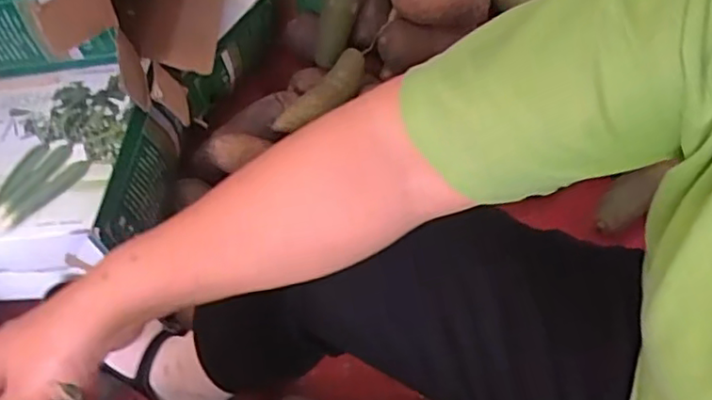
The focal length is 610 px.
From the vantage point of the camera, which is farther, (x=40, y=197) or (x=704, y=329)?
(x=40, y=197)

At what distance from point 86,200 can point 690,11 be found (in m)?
0.593

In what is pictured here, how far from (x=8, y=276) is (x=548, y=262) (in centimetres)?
60.4

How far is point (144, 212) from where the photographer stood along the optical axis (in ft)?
2.362

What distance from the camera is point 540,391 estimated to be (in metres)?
0.447

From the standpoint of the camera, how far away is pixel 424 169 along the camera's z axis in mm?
338

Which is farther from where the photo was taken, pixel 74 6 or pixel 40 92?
pixel 40 92

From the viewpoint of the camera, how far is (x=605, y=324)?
448 mm

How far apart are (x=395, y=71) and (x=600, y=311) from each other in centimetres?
65.6

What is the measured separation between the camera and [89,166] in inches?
26.79

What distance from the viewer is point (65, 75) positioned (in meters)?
0.778

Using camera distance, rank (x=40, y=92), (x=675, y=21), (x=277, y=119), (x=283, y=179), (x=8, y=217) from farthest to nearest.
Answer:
(x=277, y=119) > (x=40, y=92) > (x=8, y=217) > (x=283, y=179) > (x=675, y=21)

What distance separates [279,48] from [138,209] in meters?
0.418

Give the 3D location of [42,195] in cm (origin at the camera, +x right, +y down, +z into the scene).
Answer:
(-34.4, -0.5, 66.6)

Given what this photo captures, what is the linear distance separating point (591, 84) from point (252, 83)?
79.3cm

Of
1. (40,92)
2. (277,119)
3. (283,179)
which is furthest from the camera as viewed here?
(277,119)

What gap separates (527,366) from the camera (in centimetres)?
44.8

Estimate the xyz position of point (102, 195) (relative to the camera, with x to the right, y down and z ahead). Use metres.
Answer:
(-0.274, -0.005, 0.655)

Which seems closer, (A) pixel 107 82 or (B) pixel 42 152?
(B) pixel 42 152

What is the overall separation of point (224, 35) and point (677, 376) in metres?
0.827

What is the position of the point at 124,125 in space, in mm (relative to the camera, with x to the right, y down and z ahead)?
(-273, -88, 715)

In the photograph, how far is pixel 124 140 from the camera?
0.704 meters

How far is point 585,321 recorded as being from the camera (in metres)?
0.447
